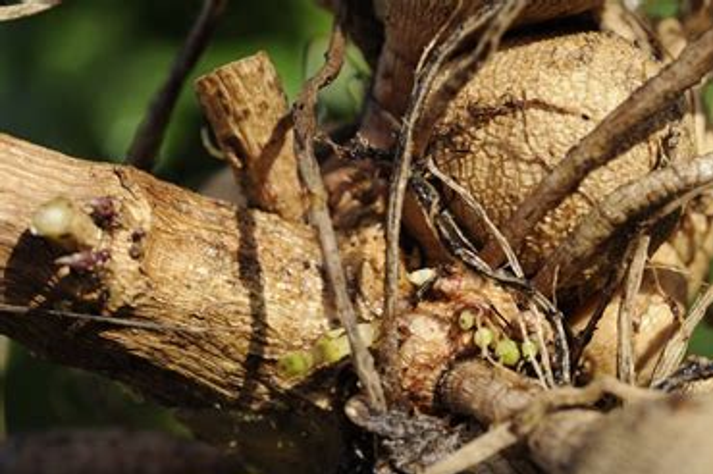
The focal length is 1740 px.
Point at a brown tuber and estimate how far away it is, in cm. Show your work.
Pixel: (544, 130)
Opposite edges: (453, 205), (642, 51)
Apparent span = √((642 − 453)² + (205 − 51)²) = 244 px
Physical span ≈ 4.1 cm
Distance from the camera = focal length × physical span ÷ apparent span = 1740 × 4.1 ÷ 244 = 29.2 cm
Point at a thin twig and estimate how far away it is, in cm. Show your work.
Pixel: (324, 216)
Opposite edges: (336, 24), (374, 409)
Apparent span = √((374 − 336)² + (409 − 24)²) = 387 px
Physical span ≈ 6.2 cm
Distance from the camera = focal length × physical span ÷ apparent span = 1740 × 6.2 ÷ 387 = 27.9 cm
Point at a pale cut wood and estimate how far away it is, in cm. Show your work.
Pixel: (255, 131)
Opposite edges: (232, 62), (284, 218)
Apparent span = √((284 − 232)² + (218 − 62)²) = 164 px
Physical span ≈ 3.0 cm
Distance from the camera = focal length × physical span ÷ apparent span = 1740 × 3.0 ÷ 164 = 31.8 cm
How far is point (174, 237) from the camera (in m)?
0.294
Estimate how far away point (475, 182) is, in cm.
29.7
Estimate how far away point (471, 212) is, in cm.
29.9
